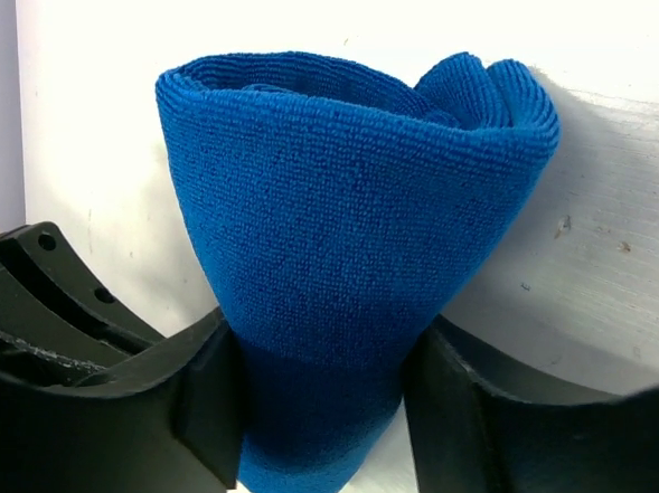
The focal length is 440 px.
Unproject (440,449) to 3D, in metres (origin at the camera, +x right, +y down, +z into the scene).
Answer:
(0.020, 0.038, 0.079)

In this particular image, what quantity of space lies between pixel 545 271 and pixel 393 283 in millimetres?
53

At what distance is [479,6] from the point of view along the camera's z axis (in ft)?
0.381

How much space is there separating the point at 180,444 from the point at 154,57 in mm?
245

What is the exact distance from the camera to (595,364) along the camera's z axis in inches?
4.19

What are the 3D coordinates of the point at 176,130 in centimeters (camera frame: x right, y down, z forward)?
(-2.7, -2.1, 7.6)

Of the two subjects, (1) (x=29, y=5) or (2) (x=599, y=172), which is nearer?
(2) (x=599, y=172)

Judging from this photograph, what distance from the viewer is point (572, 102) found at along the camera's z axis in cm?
10.4

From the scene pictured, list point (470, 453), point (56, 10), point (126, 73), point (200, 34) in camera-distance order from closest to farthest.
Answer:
point (470, 453)
point (200, 34)
point (126, 73)
point (56, 10)

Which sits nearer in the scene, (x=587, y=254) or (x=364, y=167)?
(x=364, y=167)

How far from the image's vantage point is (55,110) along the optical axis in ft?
1.302

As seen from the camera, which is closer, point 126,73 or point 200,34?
point 200,34

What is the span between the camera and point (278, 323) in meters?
0.091

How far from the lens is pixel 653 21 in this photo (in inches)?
3.58

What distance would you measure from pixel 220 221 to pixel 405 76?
0.280 ft

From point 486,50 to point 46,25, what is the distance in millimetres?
438

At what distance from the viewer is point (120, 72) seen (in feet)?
0.934

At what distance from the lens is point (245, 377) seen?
0.355 feet

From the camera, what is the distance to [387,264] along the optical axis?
0.265 ft

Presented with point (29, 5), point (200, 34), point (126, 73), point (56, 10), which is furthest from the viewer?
point (29, 5)

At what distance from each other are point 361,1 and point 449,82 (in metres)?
0.058

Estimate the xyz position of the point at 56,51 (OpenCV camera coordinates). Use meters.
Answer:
(-0.246, -0.175, 0.377)

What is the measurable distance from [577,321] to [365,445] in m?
0.070
